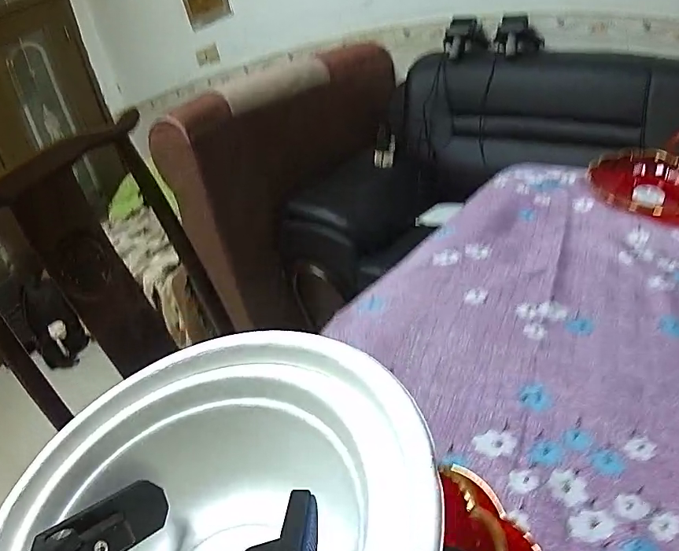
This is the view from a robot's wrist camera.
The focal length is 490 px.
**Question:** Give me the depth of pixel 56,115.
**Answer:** 2.66 m

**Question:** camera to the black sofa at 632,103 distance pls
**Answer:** 1.16 m

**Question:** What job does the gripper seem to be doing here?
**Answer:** Handling a round, pale container

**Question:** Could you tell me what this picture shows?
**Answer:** A gripper is at a round silvery-white container beside a table with a floral cloth and red dishes, with a sofa and a wooden chair in the room behind.

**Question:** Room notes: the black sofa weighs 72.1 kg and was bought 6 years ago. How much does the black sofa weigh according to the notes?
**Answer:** The black sofa weighs 72.1 kg.

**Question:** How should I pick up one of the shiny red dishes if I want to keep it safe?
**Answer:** Hold it steadily by its rim and keep it level so it doesn't slip or get knocked.

